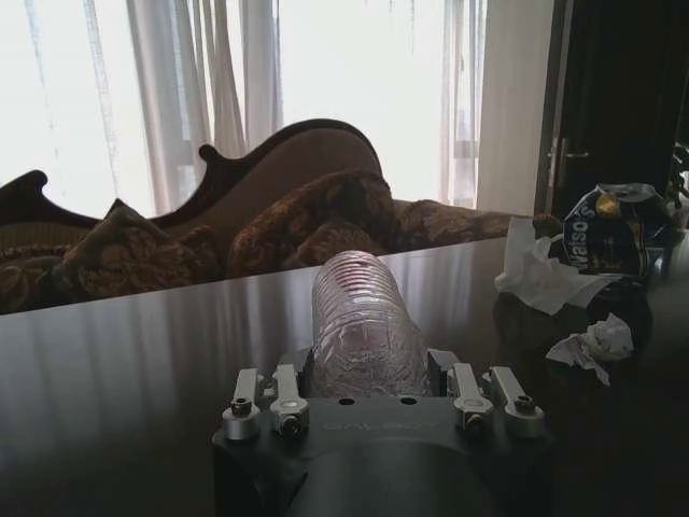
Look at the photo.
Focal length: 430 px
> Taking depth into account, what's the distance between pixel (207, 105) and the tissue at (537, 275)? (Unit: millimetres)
2068
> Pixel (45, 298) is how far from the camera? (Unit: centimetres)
111.5
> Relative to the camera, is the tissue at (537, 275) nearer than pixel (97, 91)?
yes
